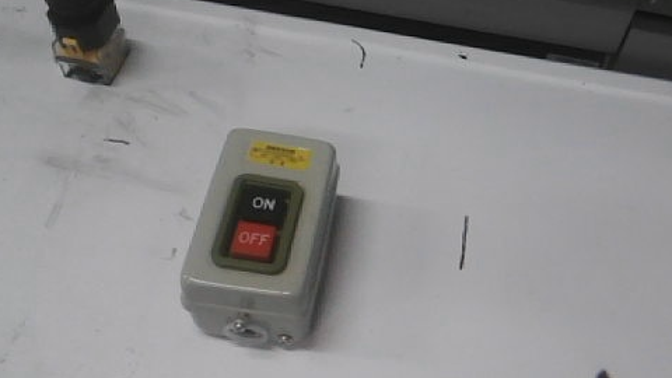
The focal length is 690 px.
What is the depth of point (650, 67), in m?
0.494
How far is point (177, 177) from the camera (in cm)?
39.2
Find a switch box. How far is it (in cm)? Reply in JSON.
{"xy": [251, 273], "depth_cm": 30.7}
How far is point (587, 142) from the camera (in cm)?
44.8
